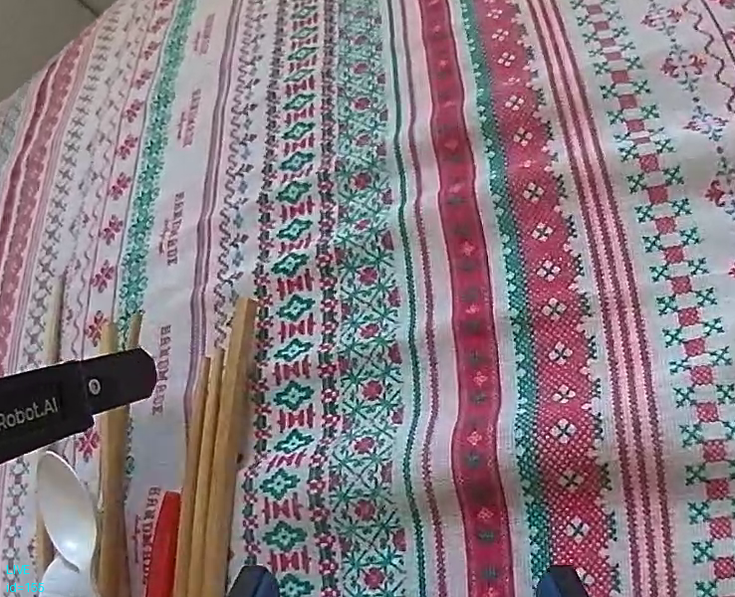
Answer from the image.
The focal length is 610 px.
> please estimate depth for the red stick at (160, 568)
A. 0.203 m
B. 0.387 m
A.
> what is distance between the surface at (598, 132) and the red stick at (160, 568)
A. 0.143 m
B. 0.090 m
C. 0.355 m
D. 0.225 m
D.
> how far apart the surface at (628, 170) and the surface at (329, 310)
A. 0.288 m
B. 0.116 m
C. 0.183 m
B.
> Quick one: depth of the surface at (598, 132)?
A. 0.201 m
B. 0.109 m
A.
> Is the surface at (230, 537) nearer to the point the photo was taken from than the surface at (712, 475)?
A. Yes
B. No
B.
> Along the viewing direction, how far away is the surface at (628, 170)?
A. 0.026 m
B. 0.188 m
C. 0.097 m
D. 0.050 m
B.
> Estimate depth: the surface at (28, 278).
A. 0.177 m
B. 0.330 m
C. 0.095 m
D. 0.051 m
B.
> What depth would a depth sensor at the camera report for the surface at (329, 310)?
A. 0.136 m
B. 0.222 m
B.
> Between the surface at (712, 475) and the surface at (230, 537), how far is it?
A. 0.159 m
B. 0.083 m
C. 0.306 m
A.
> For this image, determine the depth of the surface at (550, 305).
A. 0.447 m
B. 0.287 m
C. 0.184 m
C.
